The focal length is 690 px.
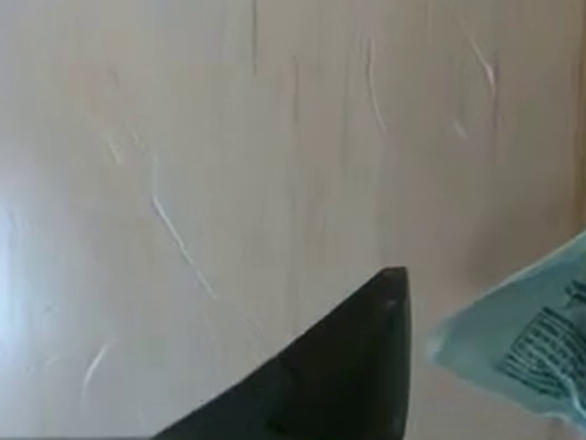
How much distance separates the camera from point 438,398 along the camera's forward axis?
4.70 inches

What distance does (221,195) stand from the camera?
0.408 ft

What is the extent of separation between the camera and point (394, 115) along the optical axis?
0.105 meters

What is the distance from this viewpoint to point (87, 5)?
12.3cm

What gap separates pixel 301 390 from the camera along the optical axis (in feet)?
0.228

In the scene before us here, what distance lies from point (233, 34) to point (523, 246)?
5.7 cm

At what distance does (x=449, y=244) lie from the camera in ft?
0.357

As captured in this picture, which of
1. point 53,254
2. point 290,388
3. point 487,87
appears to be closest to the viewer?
point 290,388

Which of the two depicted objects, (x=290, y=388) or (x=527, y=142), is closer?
(x=290, y=388)

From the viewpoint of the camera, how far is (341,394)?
6.8 cm

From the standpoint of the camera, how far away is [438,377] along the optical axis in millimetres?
118

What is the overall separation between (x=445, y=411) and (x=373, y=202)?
0.131 ft

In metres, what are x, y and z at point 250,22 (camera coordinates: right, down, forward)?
(-0.006, -0.031, 0.111)

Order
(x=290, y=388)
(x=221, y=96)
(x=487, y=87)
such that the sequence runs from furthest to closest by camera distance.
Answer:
(x=221, y=96) → (x=487, y=87) → (x=290, y=388)

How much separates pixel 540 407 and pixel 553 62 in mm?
55

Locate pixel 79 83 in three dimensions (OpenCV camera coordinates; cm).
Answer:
(-3.6, -2.4, 12.9)

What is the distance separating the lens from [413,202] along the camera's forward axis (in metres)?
0.109

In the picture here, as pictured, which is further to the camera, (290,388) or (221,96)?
(221,96)

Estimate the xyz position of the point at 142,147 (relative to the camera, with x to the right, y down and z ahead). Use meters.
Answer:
(-0.025, -0.013, 0.128)

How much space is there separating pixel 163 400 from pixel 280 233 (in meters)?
0.048

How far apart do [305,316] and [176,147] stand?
0.037 m
